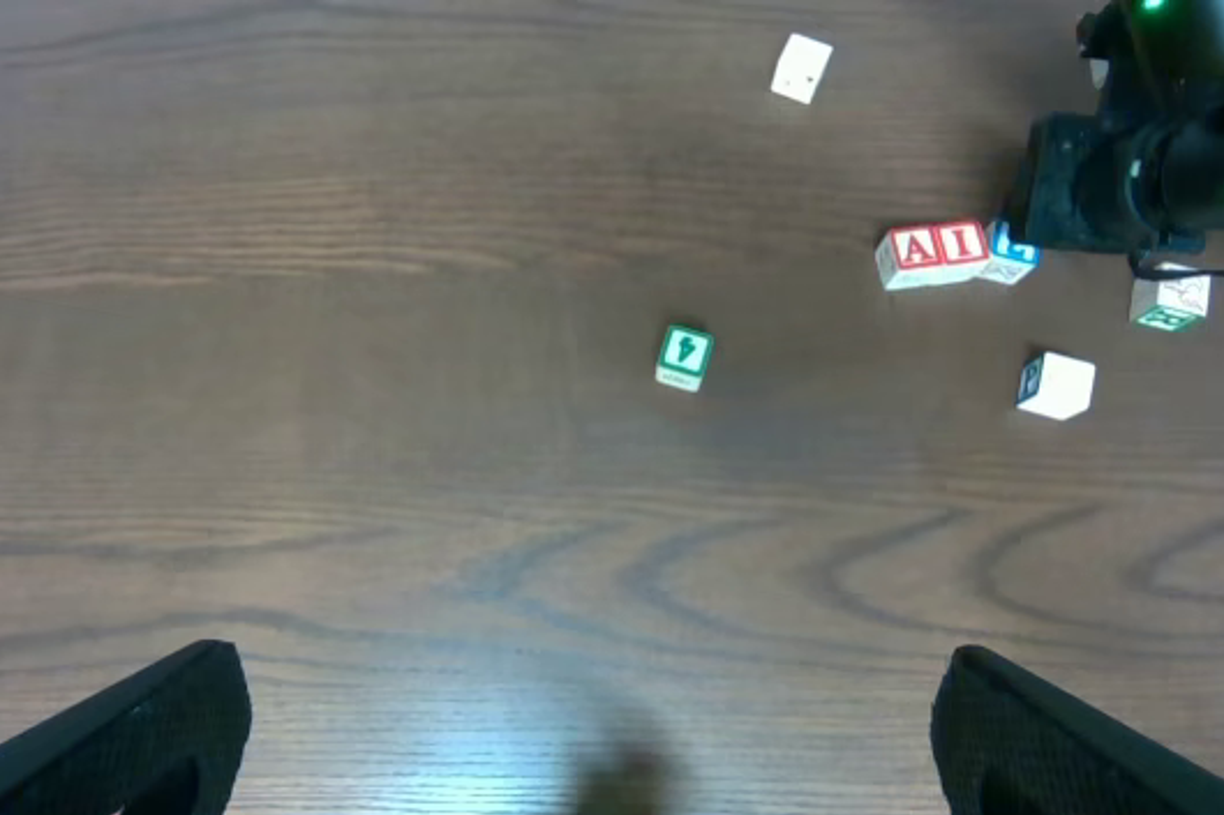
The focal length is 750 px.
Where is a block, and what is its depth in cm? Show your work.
Location: (1056, 382)
Edge pixels: (1049, 417), (1064, 357)
Size in the image = sqrt((1064 - 1049)^2 + (417 - 357)^2) = 62 px
True size: about 3.8 cm
Distance from the camera = focal length * true size / size in the image = 750 * 3.8 / 62 = 46.0 cm
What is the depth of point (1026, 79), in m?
0.544
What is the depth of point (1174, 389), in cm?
48.0
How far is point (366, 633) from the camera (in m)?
0.467
